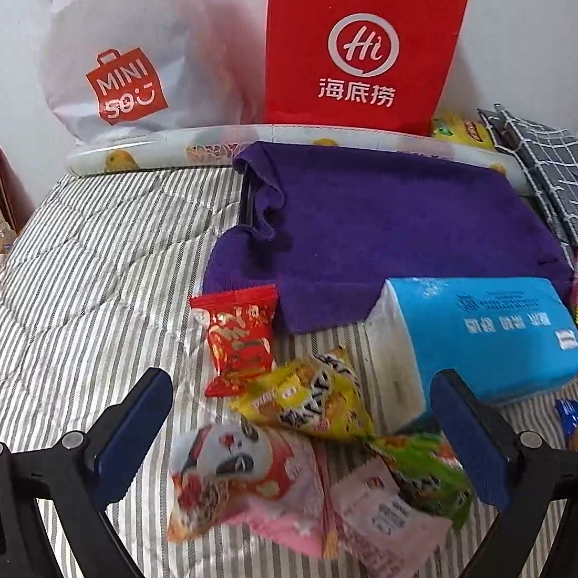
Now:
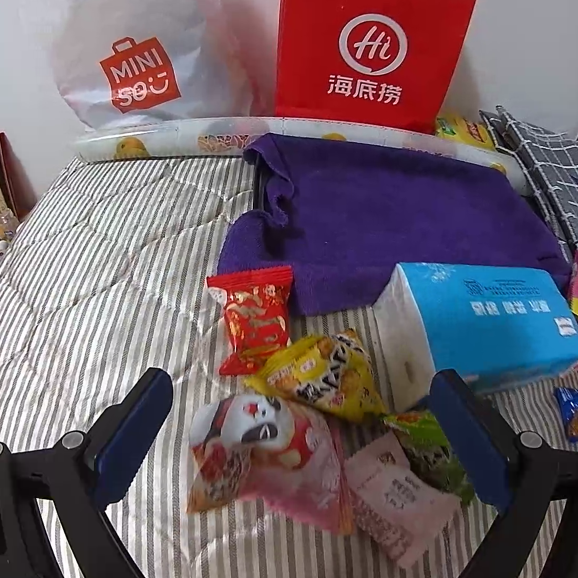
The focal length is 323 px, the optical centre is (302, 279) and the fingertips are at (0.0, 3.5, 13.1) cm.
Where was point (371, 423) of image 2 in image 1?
[360, 446]
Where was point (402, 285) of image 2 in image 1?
[392, 302]
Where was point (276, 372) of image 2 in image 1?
[259, 397]
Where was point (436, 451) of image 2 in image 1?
[425, 478]
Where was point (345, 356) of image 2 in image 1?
[327, 382]
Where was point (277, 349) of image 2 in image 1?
[261, 372]
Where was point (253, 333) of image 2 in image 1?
[236, 357]
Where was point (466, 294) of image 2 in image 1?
[460, 310]
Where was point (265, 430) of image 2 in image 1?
[240, 463]
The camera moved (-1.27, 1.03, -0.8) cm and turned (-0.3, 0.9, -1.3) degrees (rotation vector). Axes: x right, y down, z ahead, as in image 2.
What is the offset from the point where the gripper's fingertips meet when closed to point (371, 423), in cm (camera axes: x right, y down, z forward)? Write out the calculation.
Same point in image 1: (360, 446)
Lens distortion: too large to triangulate
Estimated depth ≈ 17.8 cm
Right of the camera ≈ 4.2 cm
Down from the camera ≈ 8.6 cm
From the fingertips = (right, down, depth) − fingertips = (4.2, 8.6, 17.8) − (0.0, 3.5, 13.1) = (4.2, 5.1, 4.7) cm
Between the fingers? no
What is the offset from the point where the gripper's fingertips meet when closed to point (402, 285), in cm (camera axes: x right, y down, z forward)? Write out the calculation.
Same point in image 1: (392, 302)
Lens distortion: small
Without the rotation = (392, 302) rotated by (0.3, -0.9, 1.3) degrees = (386, 302)
Disparity in y = 302 − 285 = 17 px
Pixels from centre = 302 − 279 = 23 px
Depth = (focal length × move down − pixels from centre × move ahead) / disparity = (323 × 1.03 − 23 × (-0.8)) / 17 = (332.69 − (-18.4)) / 17 = 351.09 / 17 = 20.7 cm
Right of the camera ≈ 6.6 cm
Down from the camera ≈ 0.3 cm
From the fingertips = (right, down, depth) − fingertips = (6.6, 0.3, 20.7) − (0.0, 3.5, 13.1) = (6.6, -3.2, 7.6) cm
Between the fingers? no
